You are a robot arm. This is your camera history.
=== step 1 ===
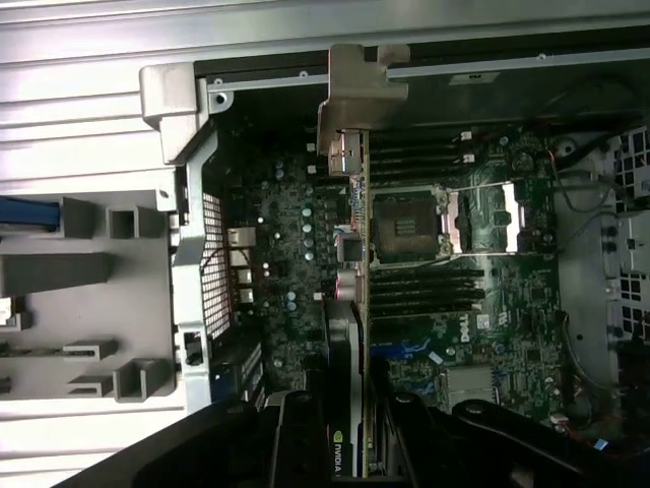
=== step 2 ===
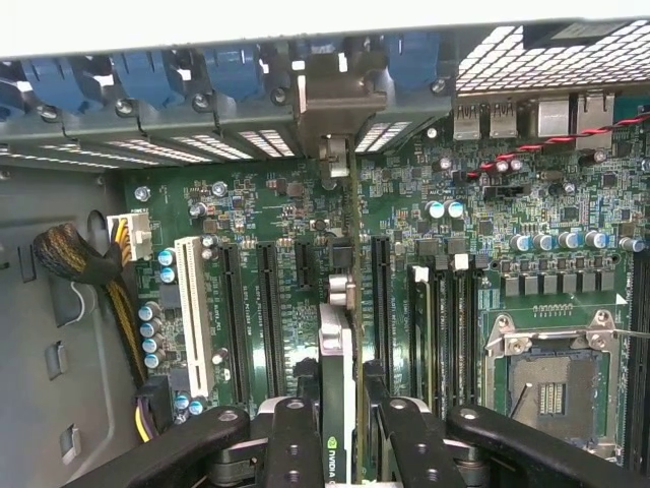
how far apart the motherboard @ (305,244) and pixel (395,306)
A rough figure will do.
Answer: 61 millimeters.
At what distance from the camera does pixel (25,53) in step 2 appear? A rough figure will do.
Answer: 63 millimeters.
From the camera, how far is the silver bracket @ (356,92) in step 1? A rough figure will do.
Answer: 124 millimeters.
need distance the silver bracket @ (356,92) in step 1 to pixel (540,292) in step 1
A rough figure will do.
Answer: 330 millimeters.
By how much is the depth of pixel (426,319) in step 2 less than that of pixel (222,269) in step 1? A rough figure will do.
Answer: 122 millimeters.
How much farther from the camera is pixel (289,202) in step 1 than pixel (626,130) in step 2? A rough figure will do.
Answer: 172 millimeters.
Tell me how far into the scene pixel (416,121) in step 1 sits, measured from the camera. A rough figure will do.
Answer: 361 millimeters.
